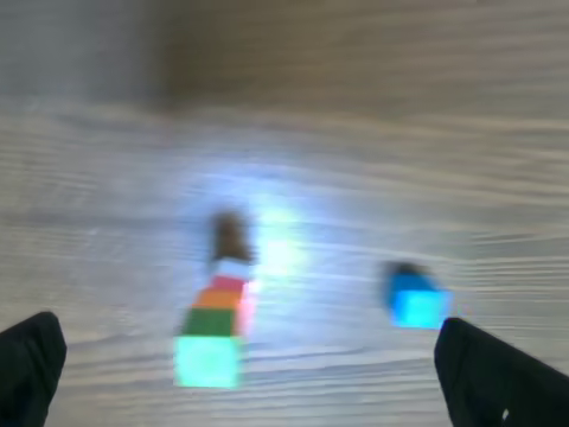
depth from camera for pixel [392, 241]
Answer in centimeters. About 26.7 centimeters.
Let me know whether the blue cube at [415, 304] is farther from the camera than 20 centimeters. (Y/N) Y.
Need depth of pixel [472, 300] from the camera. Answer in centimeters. About 28.0 centimeters.
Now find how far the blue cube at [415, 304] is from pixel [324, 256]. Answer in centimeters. About 6.3 centimeters.
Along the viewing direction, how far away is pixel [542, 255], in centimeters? About 27.5 centimeters.
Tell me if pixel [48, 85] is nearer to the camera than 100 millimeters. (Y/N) N.
